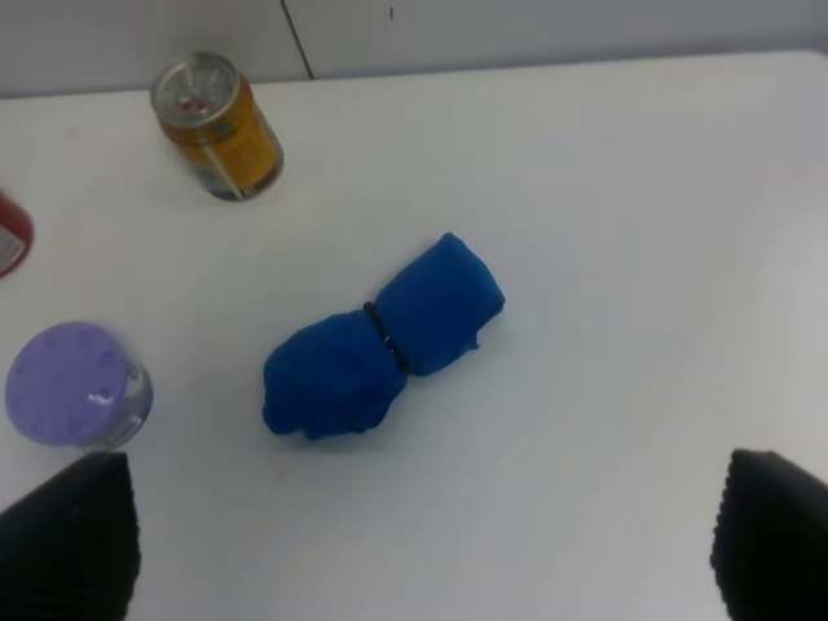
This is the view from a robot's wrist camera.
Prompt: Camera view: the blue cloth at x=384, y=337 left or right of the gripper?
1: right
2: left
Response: 2

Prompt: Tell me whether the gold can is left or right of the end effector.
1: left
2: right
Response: 1

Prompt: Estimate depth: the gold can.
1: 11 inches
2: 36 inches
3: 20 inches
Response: 3

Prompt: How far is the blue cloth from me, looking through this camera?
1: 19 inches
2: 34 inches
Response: 1

